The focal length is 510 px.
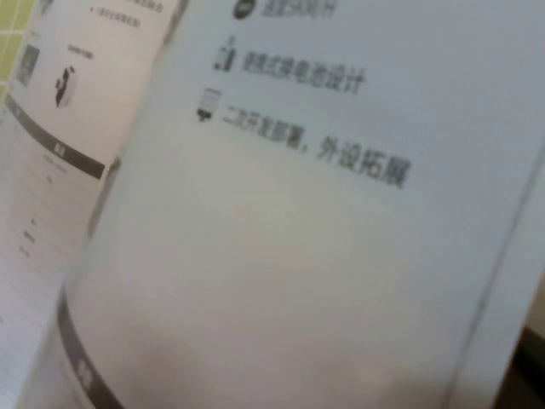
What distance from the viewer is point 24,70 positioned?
0.30 meters

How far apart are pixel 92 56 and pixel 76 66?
15 millimetres

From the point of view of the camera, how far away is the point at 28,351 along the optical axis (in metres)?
0.25

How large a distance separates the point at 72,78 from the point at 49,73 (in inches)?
1.11

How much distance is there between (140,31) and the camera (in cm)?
22.2

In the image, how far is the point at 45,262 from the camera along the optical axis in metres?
0.25

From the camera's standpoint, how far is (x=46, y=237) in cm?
25.4

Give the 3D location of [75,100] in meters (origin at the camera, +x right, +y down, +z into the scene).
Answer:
(-0.095, -0.056, 0.253)

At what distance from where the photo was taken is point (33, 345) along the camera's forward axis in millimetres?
248

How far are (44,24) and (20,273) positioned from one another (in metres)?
0.14

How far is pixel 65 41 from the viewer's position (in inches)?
10.56

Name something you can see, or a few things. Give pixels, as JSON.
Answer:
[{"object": "curved page", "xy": [281, 256]}]

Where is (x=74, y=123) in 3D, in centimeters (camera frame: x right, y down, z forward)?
(-9.5, -4.5, 25.1)

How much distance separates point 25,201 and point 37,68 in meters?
0.07

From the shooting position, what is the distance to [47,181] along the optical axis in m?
0.26
